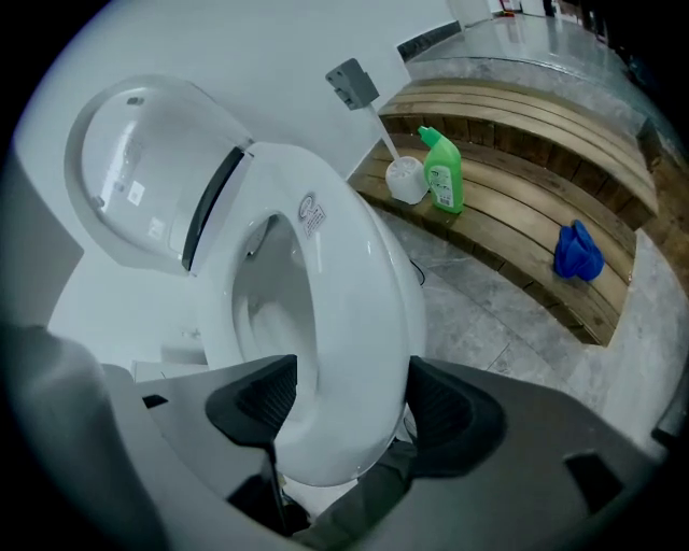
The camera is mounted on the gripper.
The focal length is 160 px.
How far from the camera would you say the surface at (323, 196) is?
11.0 cm

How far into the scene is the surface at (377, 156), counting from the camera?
60.2 cm

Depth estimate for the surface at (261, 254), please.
36.0 cm

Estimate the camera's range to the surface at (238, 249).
28.2 cm

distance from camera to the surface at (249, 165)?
25.3 cm

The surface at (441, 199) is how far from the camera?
36.2 cm

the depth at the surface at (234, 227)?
27.6 cm

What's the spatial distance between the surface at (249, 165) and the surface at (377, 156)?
56.2 cm

